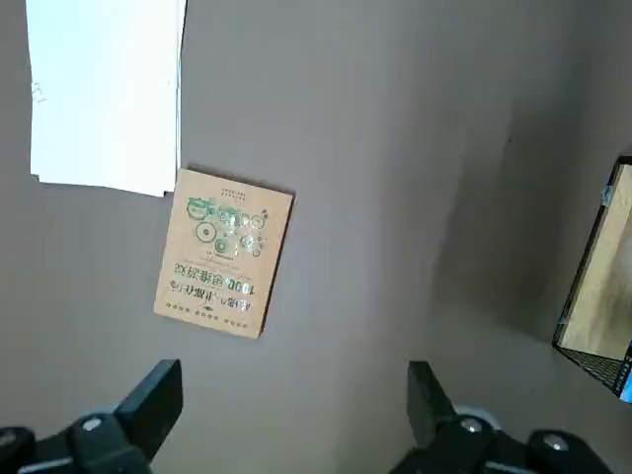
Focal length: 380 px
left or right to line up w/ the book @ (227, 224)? Left, judging by the image.
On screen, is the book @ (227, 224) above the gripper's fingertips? Yes.
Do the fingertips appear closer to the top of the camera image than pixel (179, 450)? Yes.
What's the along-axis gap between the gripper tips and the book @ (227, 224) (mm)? 418 mm or so.
